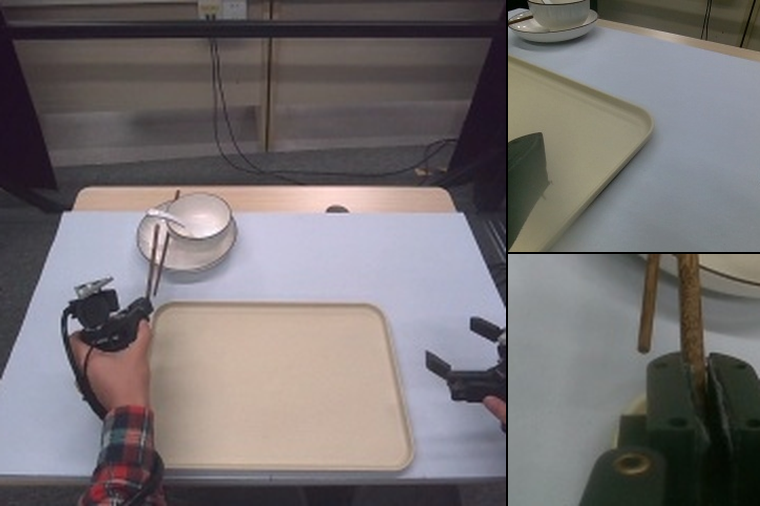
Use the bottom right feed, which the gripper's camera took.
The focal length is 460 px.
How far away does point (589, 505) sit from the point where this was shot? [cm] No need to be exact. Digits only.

6

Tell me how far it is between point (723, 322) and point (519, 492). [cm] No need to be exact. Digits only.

13

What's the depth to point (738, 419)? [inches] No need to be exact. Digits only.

3

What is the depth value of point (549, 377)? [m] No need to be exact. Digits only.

0.18

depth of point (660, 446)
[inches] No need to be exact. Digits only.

3

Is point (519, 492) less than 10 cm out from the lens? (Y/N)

N

